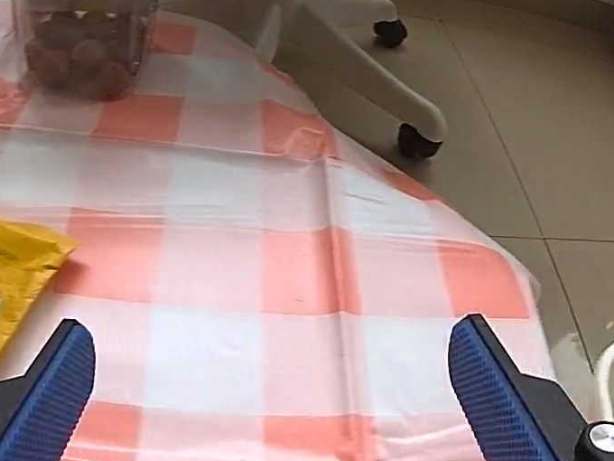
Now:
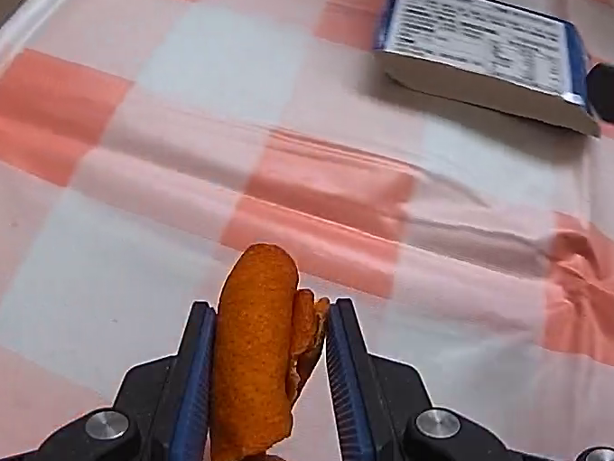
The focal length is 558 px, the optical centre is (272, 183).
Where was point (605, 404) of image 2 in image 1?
out of view
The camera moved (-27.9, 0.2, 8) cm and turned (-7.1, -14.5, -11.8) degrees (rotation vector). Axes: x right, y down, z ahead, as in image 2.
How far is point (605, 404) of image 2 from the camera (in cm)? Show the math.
Match in image 1: out of view, so can't triangulate
Depth: about 15.4 cm
